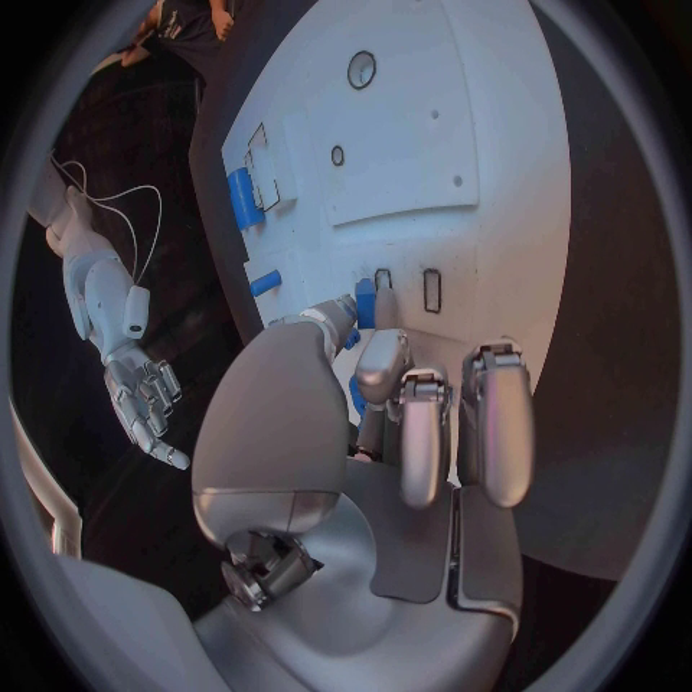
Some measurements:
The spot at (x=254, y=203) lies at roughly 194 mm from the camera.
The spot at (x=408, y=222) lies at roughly 115 mm from the camera.
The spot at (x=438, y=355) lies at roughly 139 mm from the camera.
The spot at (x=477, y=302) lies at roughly 105 mm from the camera.
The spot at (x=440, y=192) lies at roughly 88 mm from the camera.
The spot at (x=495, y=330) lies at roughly 102 mm from the camera.
